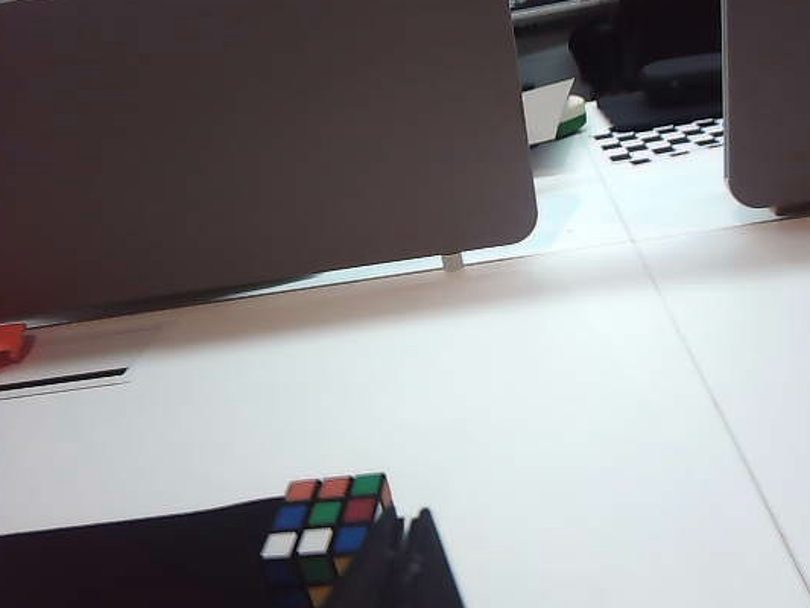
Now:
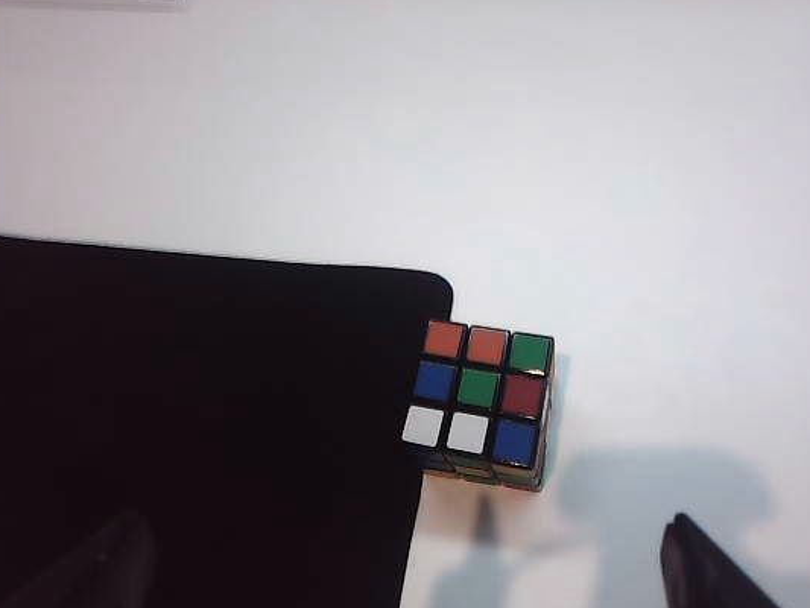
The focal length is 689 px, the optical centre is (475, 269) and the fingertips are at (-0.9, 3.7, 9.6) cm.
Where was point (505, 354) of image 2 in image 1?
[348, 489]
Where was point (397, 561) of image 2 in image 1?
out of view
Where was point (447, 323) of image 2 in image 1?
[304, 481]
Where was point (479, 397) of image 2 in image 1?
[325, 518]
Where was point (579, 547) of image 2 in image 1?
out of view
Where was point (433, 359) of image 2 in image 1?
[291, 504]
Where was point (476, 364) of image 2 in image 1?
[325, 499]
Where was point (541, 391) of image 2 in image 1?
[374, 504]
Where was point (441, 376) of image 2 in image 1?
[296, 512]
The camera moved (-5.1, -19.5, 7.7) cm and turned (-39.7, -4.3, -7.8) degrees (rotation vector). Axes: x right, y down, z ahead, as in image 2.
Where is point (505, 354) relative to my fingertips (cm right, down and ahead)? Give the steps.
Same point in image 1: (348, 489)
Lens distortion: small
Corrected for the turn = (348, 489) rotated by (39.7, 4.3, 7.8) degrees = (404, -25)
Parallax in y = -25 - 354 = -379 px
Pixels from centre = -25 - 269 = -294 px
Depth = (focal length * move down - pixels from centre * move ahead) / parallax = (689 * (-19.5) - (-294) * 7.7) / (-379) = (-13435.5 - (-2263.8)) / (-379) = -11171.7 / (-379) = 29.5 cm
Right of the camera = (x - centre x) * depth / focal length = (505 - 475) * 29.5 / 689 = 1.3 cm
Down from the camera = (y - centre y) * depth / focal length = (354 - 269) * 29.5 / 689 = 3.6 cm
Offset = (right, down, depth) - fingertips = (1.3, 3.6, 29.5) - (-0.9, 3.7, 9.6) = (2.2, -0.1, 19.9) cm
Would the fingertips close on that exact spot? no
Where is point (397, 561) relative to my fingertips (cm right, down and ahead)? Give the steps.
Same point in image 1: out of view, so can't triangulate
Estimated depth ≈ 31.3 cm
Right of the camera = (x - centre x) * depth / focal length = (397 - 475) * 31.3 / 689 = -3.5 cm
Down from the camera = (y - centre y) * depth / focal length = (561 - 269) * 31.3 / 689 = 13.3 cm
Offset = (right, down, depth) - fingertips = (-3.5, 13.3, 31.3) - (-0.9, 3.7, 9.6) = (-2.6, 9.6, 21.7) cm
Would the fingertips close on that exact spot? no
